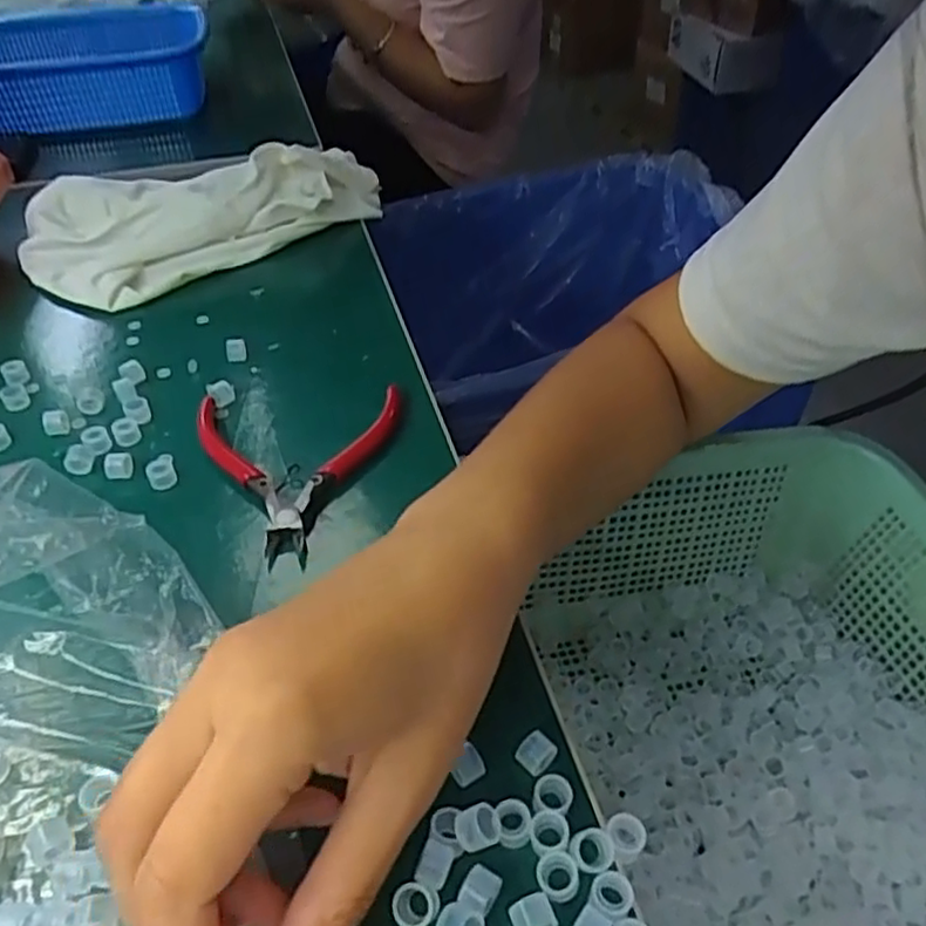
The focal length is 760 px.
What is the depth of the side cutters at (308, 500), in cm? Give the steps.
Edges: (196, 419), (400, 419)
True span: about 9.4 cm
Span in the image = 400 - 196 = 204 px
Distance = focal length * true span / span in the image = 760 * 9.4 / 204 = 35.0 cm
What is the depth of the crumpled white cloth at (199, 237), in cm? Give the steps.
Edges: (18, 256), (379, 196)
True span: about 26.0 cm
Span in the image = sqrt((379 - 18)^2 + (256 - 196)^2) = 366 px
Distance = focal length * true span / span in the image = 760 * 26.0 / 366 = 54.0 cm
